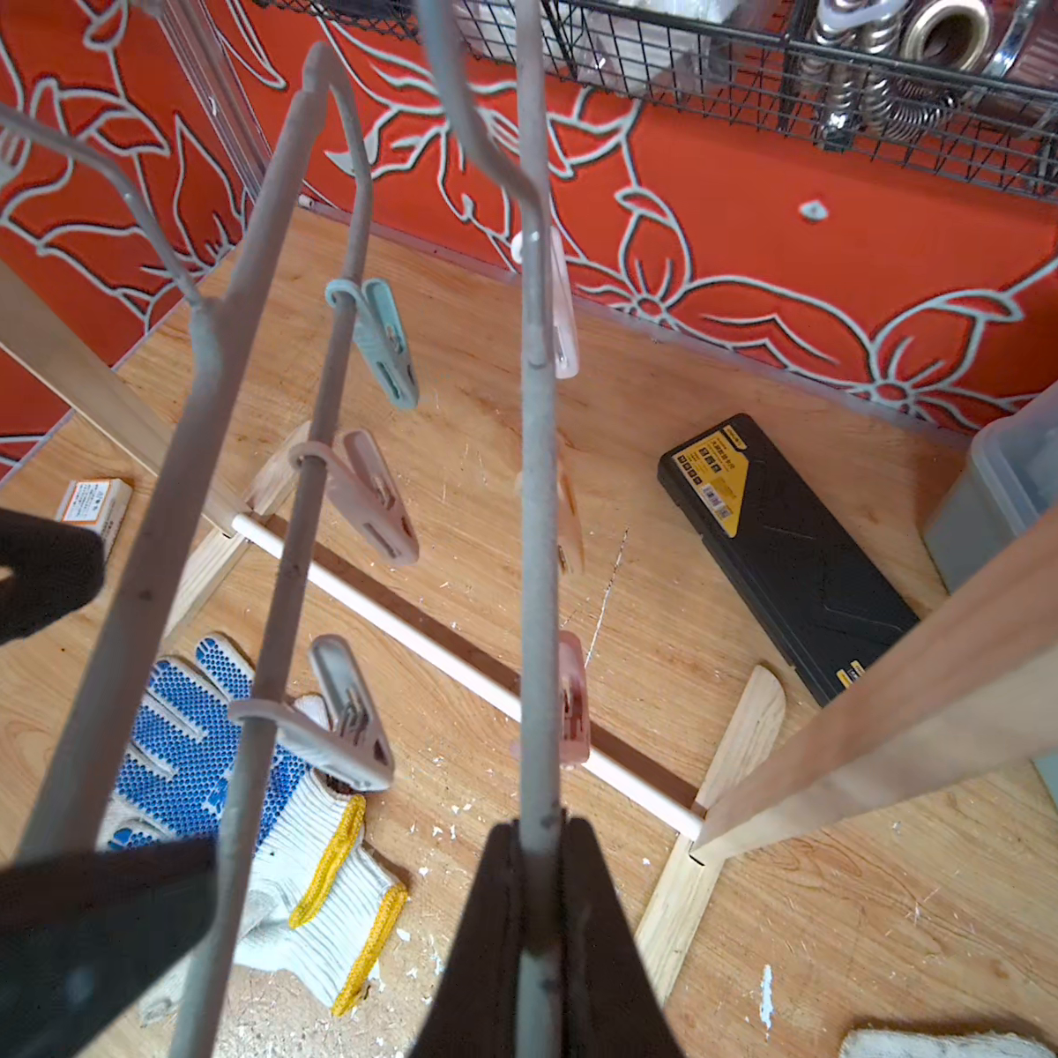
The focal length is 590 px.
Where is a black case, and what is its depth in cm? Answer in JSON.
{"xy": [826, 604], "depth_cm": 42.1}
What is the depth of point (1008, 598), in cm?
8.4
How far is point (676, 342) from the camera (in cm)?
58.1
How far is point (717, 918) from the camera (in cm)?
36.5
